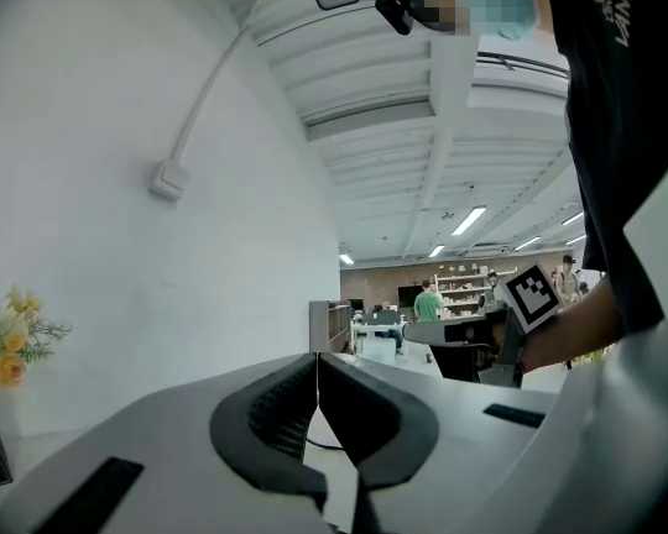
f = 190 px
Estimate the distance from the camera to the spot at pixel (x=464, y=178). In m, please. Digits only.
2.41

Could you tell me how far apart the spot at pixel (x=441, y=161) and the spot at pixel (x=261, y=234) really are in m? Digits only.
2.19

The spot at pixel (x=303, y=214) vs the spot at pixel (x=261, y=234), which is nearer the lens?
spot at pixel (x=261, y=234)

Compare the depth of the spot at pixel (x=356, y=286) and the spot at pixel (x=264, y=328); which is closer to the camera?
spot at pixel (x=264, y=328)

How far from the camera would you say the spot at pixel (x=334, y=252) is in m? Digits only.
2.17

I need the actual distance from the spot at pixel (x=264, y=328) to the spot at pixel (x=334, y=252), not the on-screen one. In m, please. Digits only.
1.50

